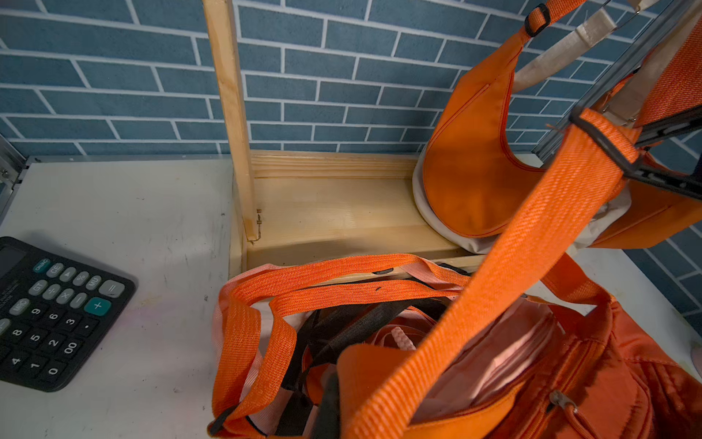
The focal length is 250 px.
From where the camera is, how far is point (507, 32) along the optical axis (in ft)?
1.44

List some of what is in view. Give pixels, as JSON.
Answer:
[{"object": "black calculator", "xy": [49, 312]}]

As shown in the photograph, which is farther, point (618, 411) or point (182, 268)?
point (182, 268)

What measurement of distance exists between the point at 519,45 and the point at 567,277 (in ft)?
0.86

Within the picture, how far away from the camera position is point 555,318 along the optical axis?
26.4 cm

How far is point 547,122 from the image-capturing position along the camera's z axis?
64.4cm

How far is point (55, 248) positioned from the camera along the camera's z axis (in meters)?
0.32

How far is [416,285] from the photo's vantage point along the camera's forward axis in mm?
308

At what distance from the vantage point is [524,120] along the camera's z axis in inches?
24.40

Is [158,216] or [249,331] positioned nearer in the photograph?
[249,331]

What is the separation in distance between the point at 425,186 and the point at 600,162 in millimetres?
333

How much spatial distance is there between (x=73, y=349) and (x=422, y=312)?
15.23 inches

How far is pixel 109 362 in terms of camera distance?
0.26 meters

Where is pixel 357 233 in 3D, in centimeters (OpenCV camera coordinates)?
(2.3, -0.1, 41.5)

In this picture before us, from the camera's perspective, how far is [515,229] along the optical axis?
92mm

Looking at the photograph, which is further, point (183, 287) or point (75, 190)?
point (75, 190)

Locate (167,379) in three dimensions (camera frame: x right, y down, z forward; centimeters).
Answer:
(-19.2, 14.7, 26.9)

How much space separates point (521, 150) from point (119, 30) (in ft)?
2.93
